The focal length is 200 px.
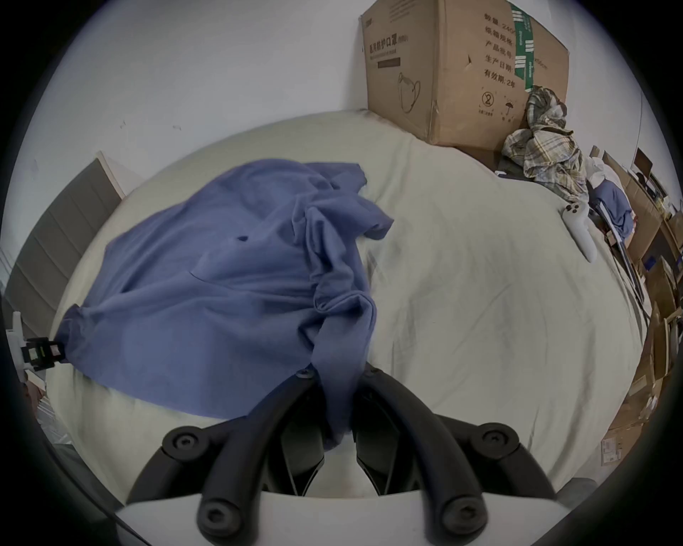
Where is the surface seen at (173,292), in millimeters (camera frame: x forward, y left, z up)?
(162, 173, -19)

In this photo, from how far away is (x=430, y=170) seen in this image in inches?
10.82

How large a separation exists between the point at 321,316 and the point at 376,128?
52.4cm

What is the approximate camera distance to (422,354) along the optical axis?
0.410ft

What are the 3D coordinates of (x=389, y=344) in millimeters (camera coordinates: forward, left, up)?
(133, -33, -49)

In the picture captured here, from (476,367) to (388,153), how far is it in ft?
1.153

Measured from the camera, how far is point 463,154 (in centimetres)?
33.9

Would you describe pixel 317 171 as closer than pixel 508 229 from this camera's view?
No

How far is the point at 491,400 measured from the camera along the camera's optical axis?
0.316 feet

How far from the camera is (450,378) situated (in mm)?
112

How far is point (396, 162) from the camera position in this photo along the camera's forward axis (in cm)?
29.0

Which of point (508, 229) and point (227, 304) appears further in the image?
point (508, 229)

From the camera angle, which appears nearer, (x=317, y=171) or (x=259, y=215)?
(x=259, y=215)

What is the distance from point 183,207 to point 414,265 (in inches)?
13.86

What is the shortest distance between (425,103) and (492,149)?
22.2 cm

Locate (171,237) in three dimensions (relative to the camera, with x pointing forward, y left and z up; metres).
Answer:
(0.220, 0.244, 0.052)

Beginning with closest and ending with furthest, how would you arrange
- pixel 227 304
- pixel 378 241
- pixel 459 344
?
pixel 459 344 < pixel 227 304 < pixel 378 241

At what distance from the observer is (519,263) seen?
16.1 centimetres

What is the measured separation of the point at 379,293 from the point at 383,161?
0.803 feet

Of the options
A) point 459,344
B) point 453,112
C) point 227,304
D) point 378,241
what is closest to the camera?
point 459,344

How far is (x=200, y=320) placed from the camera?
0.480 feet

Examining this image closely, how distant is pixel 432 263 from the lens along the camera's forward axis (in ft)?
0.550

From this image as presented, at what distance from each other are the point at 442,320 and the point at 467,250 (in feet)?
0.278
